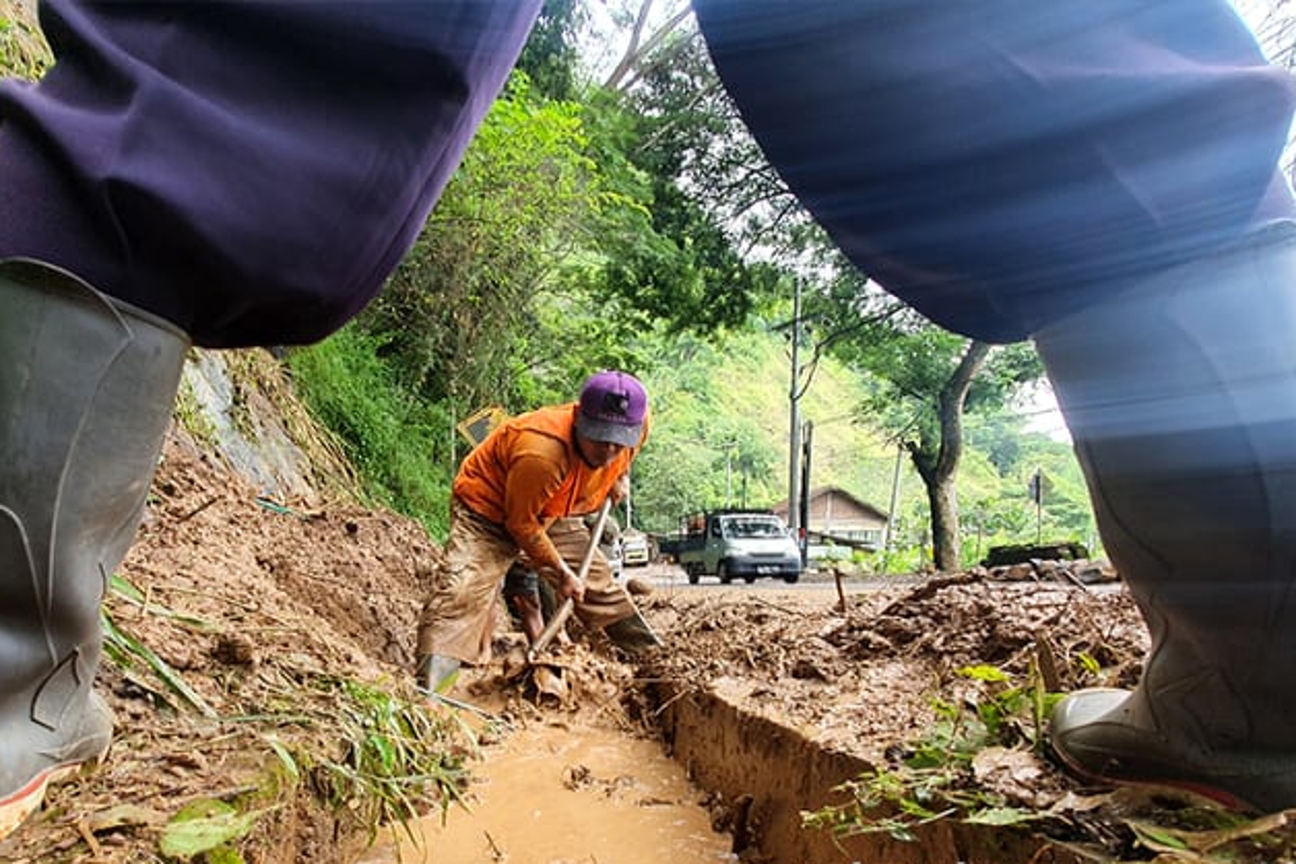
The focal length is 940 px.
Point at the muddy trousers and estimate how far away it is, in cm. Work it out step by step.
Location: (483, 578)
Opposite edges: (424, 607), (609, 568)
Size in the image = sqrt((609 - 424)^2 + (607 - 568)^2) = 189 px
True size ≈ 73.1 cm
Depth = focal length * true size / size in the image = 940 * 73.1 / 189 = 363.6 cm
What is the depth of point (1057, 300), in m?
1.299
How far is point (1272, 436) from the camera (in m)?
1.215
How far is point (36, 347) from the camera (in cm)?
116.0
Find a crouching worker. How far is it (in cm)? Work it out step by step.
Location: (537, 524)
Opposite edges: (434, 689), (624, 376)
Size in the image = sqrt((624 - 434)^2 + (689 - 376)^2) = 366 px
True size ≈ 139.4 cm
Depth = focal length * true size / size in the image = 940 * 139.4 / 366 = 358.0 cm
